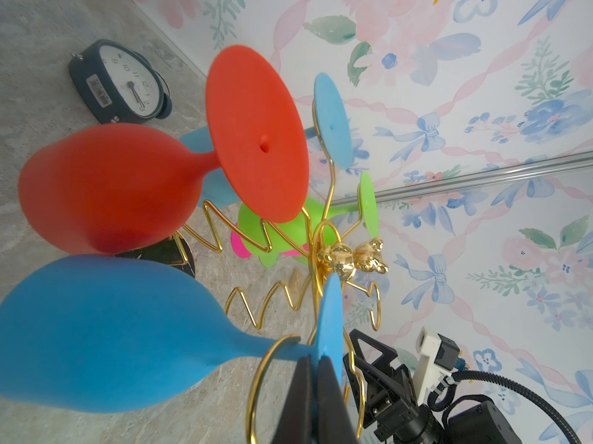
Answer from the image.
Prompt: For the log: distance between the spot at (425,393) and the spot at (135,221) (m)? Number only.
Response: 0.411

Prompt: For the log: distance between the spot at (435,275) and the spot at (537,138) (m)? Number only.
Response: 0.429

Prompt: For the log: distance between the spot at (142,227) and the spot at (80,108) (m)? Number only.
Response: 0.272

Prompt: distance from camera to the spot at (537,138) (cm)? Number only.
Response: 60.9

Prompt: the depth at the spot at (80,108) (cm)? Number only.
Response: 32.9

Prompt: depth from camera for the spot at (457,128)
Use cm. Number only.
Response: 60.9

